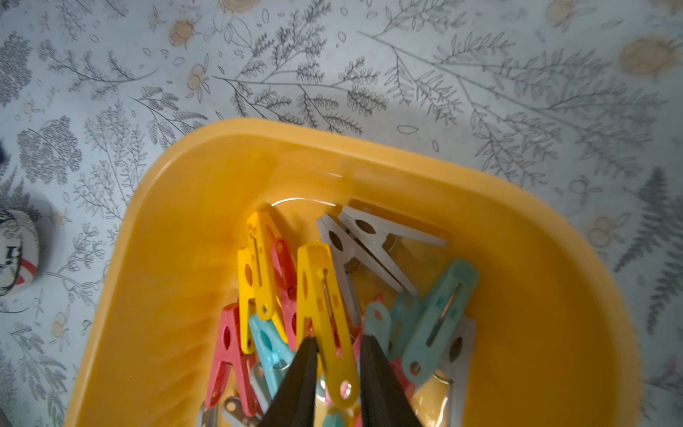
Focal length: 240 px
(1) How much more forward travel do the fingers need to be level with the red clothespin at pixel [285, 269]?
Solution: ~4.0 cm.
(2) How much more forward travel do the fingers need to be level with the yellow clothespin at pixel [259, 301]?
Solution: ~3.3 cm.
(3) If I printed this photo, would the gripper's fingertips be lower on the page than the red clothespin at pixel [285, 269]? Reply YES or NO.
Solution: YES.
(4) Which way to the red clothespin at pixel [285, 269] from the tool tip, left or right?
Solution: Left.
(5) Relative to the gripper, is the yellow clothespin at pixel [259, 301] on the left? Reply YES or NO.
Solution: YES.
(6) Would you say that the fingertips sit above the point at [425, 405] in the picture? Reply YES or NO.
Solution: YES.
